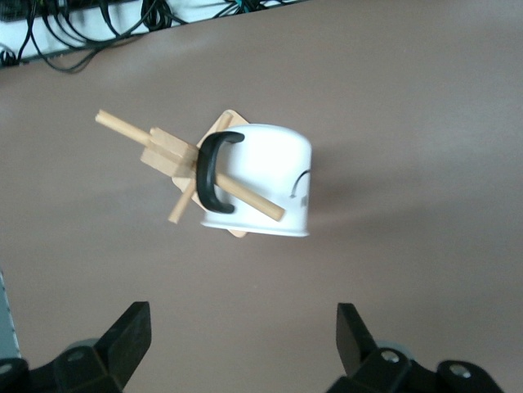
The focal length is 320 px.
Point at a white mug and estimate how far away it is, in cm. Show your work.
Position in the image: (270, 161)
Opposite edges: (254, 231), (267, 125)
Size in pixels = √((267 − 254)² + (231 − 125)²) = 107 px
Real size ≈ 8.9 cm
Depth = focal length × real size / size in pixels = 320 × 8.9 / 107 = 26.6 cm
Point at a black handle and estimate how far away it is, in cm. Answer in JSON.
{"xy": [207, 155], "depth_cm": 22.9}
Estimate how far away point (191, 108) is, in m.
0.548
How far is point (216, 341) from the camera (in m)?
0.563
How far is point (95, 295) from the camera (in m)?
0.572
